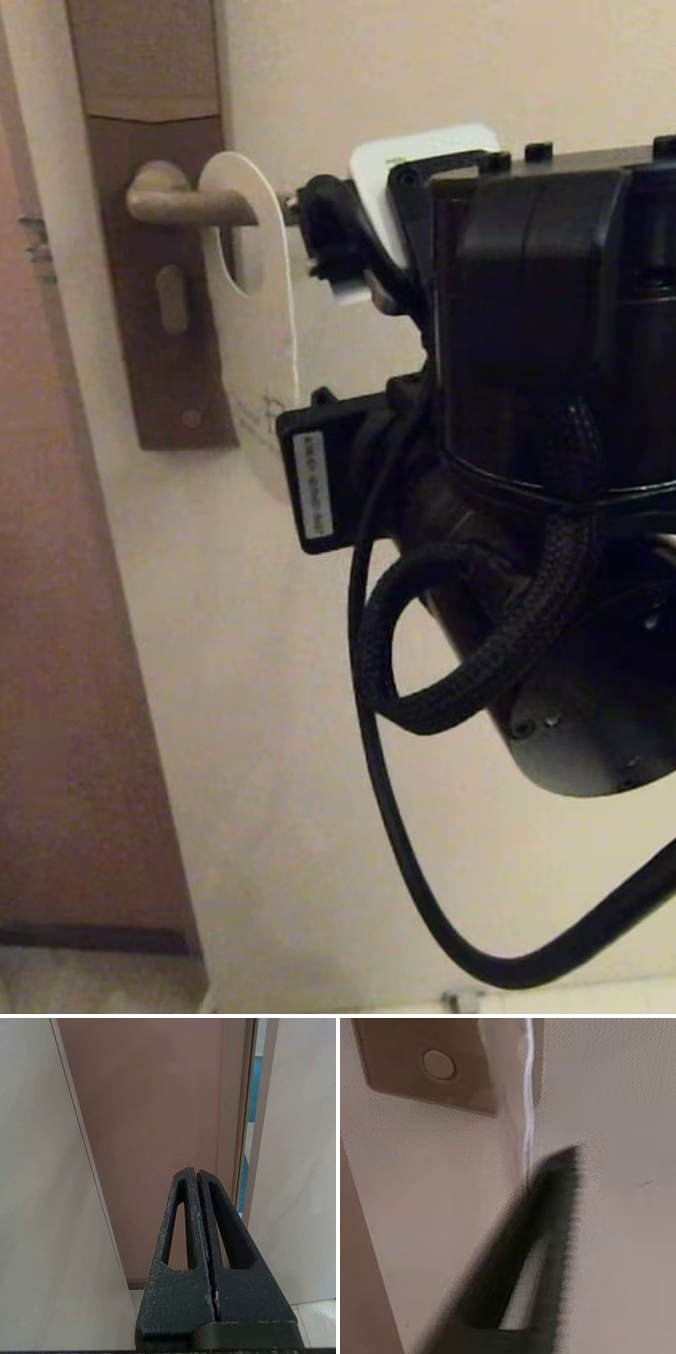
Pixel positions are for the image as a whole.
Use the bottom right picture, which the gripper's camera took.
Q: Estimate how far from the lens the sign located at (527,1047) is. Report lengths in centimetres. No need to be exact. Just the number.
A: 23
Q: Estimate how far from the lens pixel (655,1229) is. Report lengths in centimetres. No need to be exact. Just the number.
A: 29
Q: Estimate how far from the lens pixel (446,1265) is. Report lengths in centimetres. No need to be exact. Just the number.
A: 38
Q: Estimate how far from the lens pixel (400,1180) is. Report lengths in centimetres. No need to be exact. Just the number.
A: 34
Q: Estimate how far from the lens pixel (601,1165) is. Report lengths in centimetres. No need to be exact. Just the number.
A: 27
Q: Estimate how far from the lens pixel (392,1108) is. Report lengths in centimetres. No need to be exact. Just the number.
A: 30
